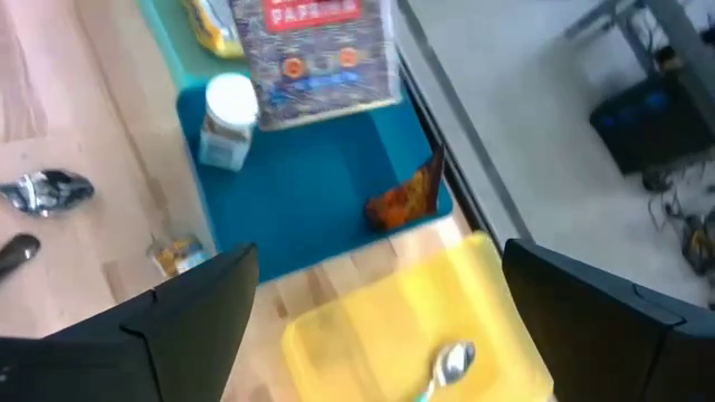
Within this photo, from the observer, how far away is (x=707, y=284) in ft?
7.55

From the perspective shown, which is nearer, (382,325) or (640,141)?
(382,325)

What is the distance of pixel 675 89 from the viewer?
73.66 inches

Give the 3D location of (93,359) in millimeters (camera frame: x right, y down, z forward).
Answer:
(-35, 22, 49)

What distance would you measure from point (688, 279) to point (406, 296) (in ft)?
8.93

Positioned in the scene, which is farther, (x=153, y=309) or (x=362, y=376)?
(x=362, y=376)

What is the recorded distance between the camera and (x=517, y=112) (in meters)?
2.06

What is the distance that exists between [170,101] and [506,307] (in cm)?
45.2

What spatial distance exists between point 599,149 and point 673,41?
656mm

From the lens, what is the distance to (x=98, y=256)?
0.31 meters

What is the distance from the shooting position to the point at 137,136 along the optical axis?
35.5 cm

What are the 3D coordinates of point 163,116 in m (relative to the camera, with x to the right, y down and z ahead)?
(-0.197, -0.084, 0.371)

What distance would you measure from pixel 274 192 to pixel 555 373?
1.110 feet

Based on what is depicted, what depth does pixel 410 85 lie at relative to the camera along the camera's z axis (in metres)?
0.51

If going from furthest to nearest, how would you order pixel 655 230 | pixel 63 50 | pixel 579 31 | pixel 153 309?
pixel 579 31, pixel 655 230, pixel 63 50, pixel 153 309

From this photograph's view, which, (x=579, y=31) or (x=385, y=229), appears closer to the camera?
(x=385, y=229)

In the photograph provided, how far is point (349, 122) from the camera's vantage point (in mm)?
469

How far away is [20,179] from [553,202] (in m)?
2.12

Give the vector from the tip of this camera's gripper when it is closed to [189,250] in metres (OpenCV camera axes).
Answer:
(-0.151, 0.025, 0.197)

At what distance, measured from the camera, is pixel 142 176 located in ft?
1.13

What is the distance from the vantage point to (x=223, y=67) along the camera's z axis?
1.372ft

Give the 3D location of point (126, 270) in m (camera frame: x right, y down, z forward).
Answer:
(-0.200, 0.063, 0.315)

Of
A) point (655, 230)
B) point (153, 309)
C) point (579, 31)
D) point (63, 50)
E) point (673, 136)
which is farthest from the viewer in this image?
point (579, 31)

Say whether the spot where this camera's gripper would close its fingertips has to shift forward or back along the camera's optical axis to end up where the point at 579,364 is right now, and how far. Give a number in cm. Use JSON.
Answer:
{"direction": "back", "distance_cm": 2.7}

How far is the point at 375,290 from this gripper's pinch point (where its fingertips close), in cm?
31.3

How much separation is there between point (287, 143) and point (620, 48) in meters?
3.37

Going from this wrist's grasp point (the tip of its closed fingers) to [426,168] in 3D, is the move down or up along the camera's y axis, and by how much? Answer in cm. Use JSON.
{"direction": "up", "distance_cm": 5.0}
